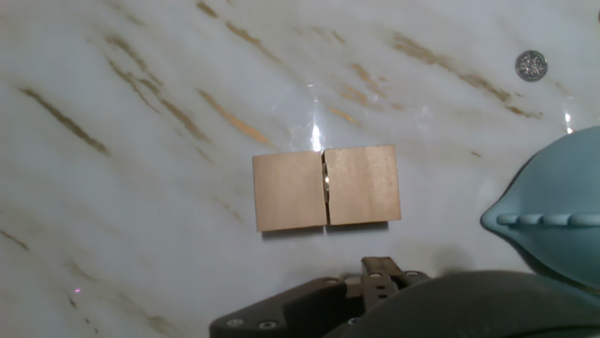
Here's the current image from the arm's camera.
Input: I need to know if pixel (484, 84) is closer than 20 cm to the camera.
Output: No
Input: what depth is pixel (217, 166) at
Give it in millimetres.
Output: 327 mm
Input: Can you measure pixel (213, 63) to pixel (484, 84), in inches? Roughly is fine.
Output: 8 in
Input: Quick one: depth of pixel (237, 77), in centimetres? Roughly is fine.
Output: 33 cm
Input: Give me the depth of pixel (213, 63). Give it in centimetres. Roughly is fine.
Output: 34 cm
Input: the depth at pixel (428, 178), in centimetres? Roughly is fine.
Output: 33 cm
